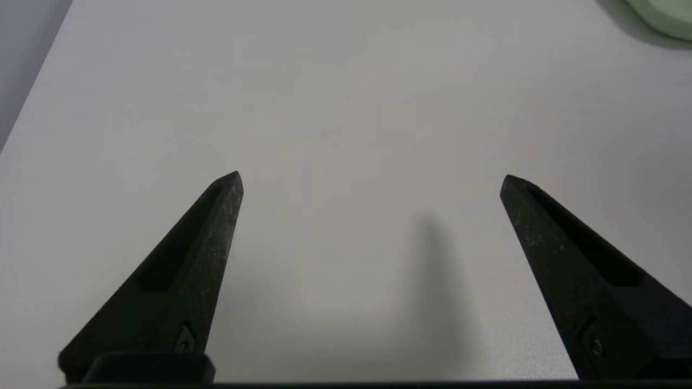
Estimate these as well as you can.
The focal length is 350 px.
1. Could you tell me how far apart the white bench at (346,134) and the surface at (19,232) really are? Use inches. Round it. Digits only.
8
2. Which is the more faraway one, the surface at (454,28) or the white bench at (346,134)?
surface at (454,28)
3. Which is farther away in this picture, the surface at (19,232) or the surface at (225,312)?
surface at (19,232)
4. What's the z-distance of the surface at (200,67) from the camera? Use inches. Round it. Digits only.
10
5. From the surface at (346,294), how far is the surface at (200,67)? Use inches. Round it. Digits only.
8
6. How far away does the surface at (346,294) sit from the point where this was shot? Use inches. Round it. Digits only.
6
